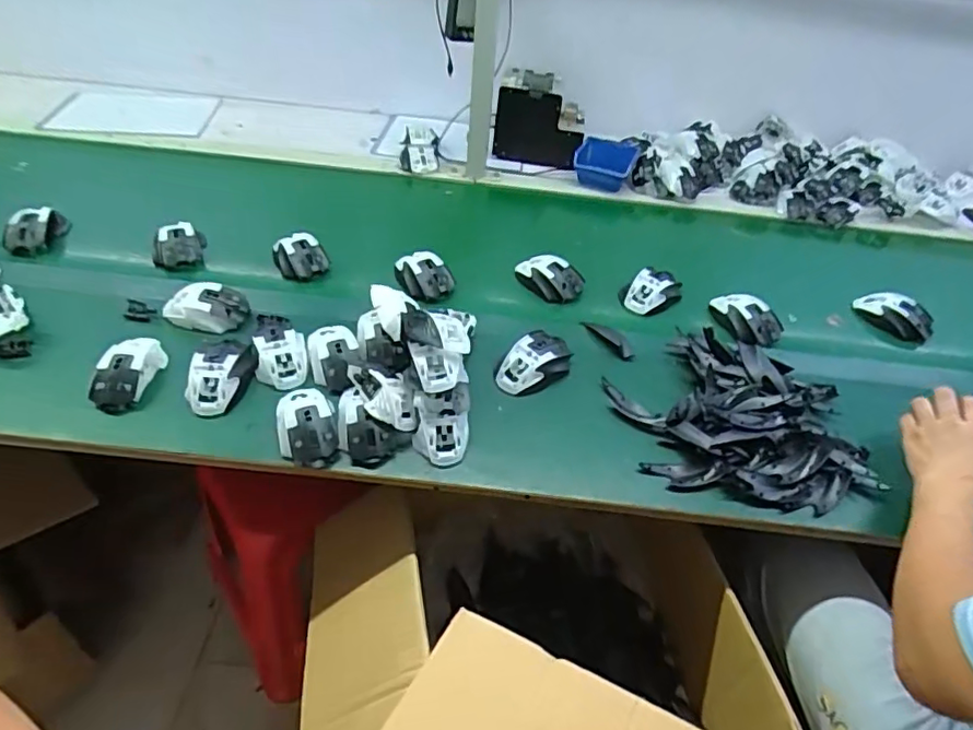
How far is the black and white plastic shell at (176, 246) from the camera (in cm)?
93.9
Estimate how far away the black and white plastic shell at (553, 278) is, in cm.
98.8
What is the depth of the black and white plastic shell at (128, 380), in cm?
75.9
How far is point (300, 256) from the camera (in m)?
0.933
